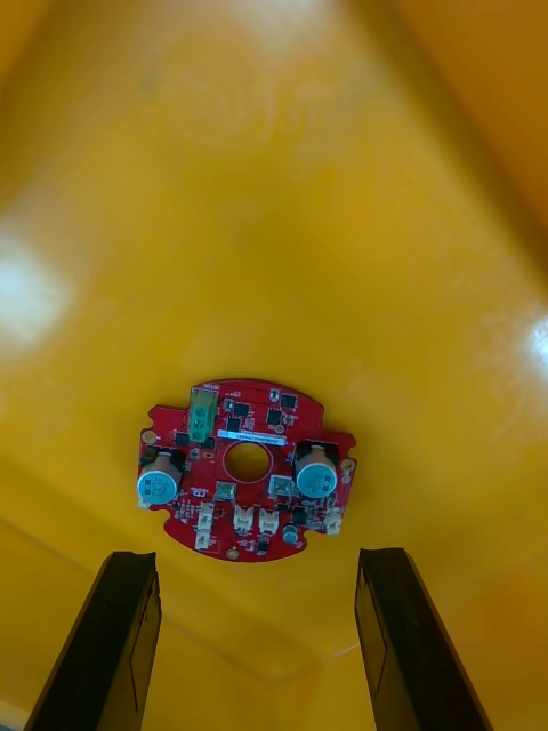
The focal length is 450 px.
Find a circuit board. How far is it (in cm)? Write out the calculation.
Location: (191, 465)
Edges: (139, 462), (351, 478)
Apparent size = sqrt((351 - 139)^2 + (478 - 462)^2) = 213 px
Actual size ≈ 8.8 cm
Distance from the camera = focal length * actual size / apparent size = 450 * 8.8 / 213 = 18.6 cm
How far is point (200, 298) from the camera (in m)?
0.163
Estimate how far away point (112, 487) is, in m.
0.209
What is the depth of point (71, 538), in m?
0.227
